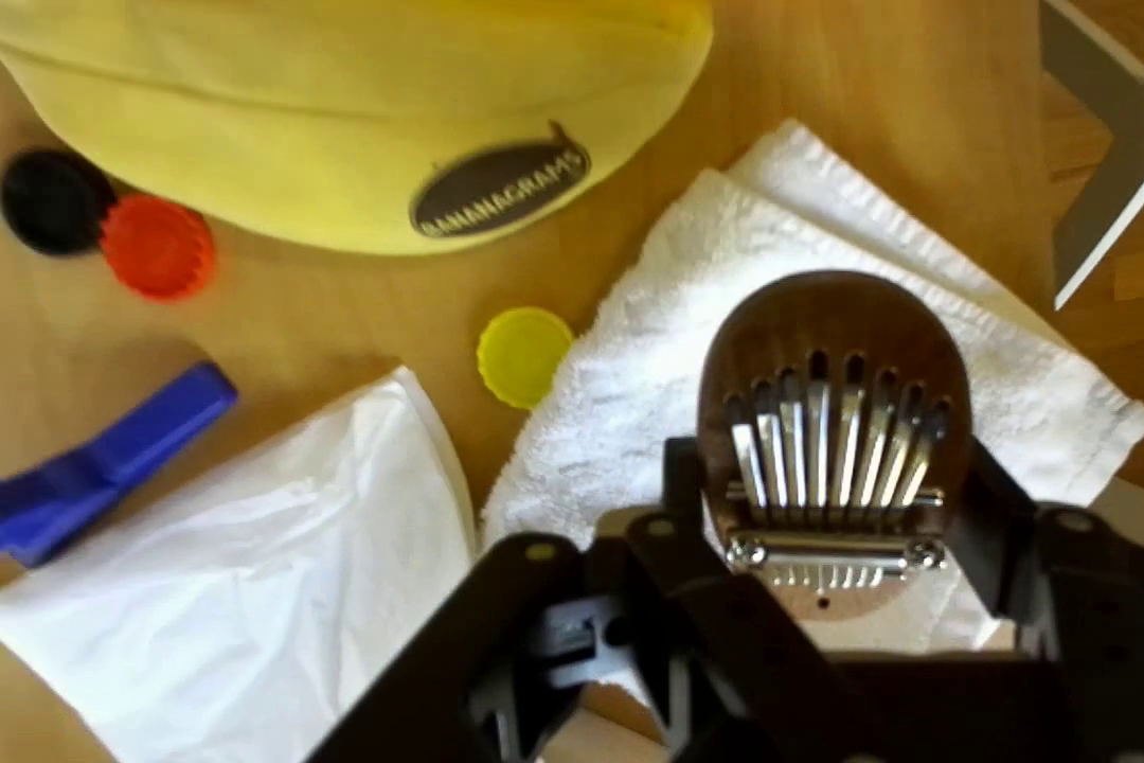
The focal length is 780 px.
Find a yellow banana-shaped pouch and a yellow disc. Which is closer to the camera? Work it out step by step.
Yellow banana-shaped pouch: at (350, 127), depth ≈ 19.2 cm
Yellow disc: at (523, 357), depth ≈ 24.4 cm
Depths: 19.2 < 24.4
Closer to the camera: yellow banana-shaped pouch
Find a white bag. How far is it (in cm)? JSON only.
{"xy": [286, 593], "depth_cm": 26.0}
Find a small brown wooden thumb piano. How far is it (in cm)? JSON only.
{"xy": [838, 319], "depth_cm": 14.4}
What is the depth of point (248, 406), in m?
0.256
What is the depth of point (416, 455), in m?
0.250
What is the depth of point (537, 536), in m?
0.117
